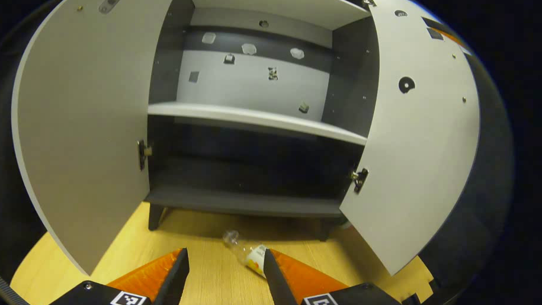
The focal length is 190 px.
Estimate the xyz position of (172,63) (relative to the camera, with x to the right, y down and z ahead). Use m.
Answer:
(-0.237, -0.276, 0.398)

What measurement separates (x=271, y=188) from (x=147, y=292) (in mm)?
379

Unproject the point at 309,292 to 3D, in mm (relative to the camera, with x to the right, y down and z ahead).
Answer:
(28, 86, 77)

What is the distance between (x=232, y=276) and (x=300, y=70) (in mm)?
655

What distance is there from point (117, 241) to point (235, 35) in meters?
0.719

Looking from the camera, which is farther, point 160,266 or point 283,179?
point 283,179

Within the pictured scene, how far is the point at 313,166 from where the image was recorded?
58.2 centimetres

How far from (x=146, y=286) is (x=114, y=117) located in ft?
0.709

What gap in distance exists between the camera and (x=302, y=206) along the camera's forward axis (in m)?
0.379

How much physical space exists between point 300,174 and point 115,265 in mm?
539

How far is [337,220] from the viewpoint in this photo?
480 millimetres

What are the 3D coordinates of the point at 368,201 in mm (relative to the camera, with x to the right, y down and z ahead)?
(198, 99, 327)

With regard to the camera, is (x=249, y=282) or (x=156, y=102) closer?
(x=249, y=282)

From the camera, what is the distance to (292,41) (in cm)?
52.0

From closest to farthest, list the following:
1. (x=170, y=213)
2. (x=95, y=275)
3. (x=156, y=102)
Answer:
1. (x=95, y=275)
2. (x=156, y=102)
3. (x=170, y=213)

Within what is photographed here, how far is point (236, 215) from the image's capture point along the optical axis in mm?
473

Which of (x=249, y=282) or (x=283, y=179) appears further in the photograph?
(x=283, y=179)

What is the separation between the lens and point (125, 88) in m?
0.180

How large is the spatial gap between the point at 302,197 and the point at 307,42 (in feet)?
1.791

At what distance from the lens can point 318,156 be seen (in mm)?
562

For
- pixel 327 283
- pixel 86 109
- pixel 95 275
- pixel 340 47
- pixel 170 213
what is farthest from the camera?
pixel 340 47

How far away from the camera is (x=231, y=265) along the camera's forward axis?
0.316 meters

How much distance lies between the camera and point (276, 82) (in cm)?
55.6
